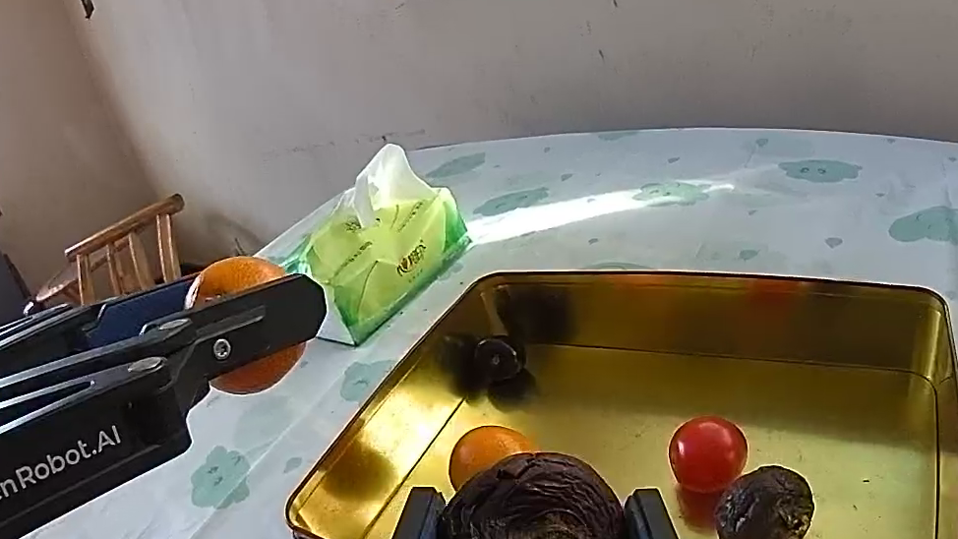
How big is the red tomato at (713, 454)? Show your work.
True span ≈ 3.0 cm
Endpoints: (669, 454), (747, 454)
Span in pixels = 747 - 669 = 78 px
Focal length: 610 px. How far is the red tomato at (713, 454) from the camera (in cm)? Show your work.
Distance from the camera = focal length × true span / span in pixels = 610 × 3.0 / 78 = 23.5 cm
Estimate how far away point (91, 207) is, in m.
2.166
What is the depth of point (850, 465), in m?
0.220
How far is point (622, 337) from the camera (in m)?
0.313
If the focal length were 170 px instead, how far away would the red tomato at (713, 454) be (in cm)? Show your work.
Distance from the camera = focal length × true span / span in pixels = 170 × 3.0 / 78 = 6.5 cm
